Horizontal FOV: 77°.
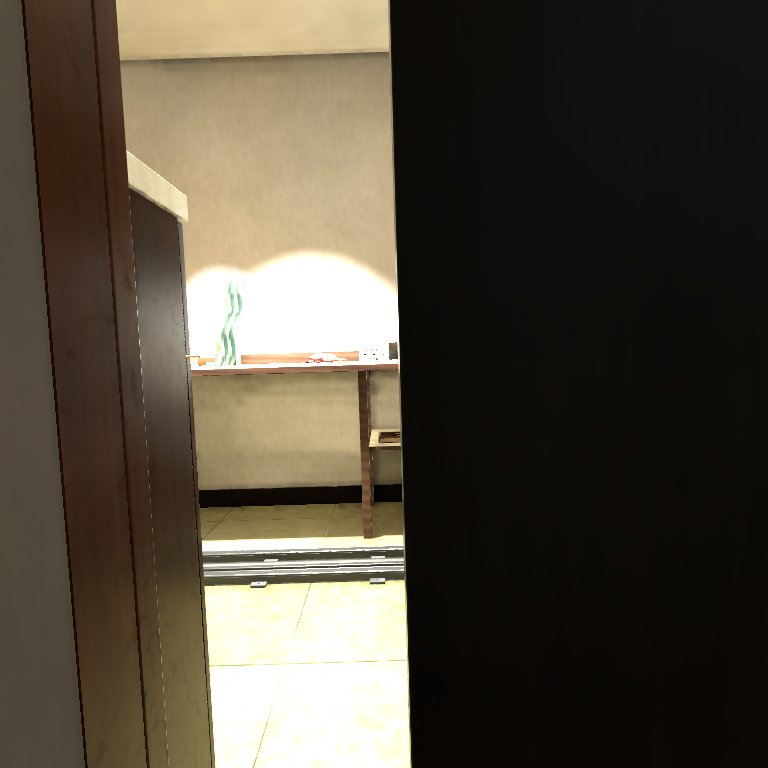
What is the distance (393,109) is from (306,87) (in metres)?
2.830

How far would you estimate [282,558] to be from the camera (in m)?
2.070

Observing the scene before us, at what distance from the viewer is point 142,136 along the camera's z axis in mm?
2682

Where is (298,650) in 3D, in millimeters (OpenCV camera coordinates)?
(-261, 812, 1453)

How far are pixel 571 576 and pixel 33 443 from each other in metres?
0.395

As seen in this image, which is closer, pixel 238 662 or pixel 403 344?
pixel 403 344

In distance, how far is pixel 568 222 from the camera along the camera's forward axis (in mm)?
299

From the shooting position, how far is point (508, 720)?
323 mm

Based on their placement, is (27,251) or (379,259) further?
(379,259)

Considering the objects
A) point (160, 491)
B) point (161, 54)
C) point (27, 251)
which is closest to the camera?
point (27, 251)

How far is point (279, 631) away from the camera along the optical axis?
61.22 inches

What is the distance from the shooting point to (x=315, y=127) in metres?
2.679

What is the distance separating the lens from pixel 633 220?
0.298 metres

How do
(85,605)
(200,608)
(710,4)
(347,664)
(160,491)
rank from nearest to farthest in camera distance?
(710,4) → (85,605) → (160,491) → (200,608) → (347,664)

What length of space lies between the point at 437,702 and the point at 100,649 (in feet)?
0.911

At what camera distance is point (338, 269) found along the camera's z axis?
2738 millimetres

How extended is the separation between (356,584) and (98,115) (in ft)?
5.781

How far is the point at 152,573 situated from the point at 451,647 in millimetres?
320

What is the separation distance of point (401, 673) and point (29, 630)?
1.198 meters

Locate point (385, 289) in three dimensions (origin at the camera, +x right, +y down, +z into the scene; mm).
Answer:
(9, -544, 2746)

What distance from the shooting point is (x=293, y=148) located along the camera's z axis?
2687 millimetres

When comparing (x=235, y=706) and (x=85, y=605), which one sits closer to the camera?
(x=85, y=605)

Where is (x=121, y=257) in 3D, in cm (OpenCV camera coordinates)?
(-24.2, -11.7, 44.0)
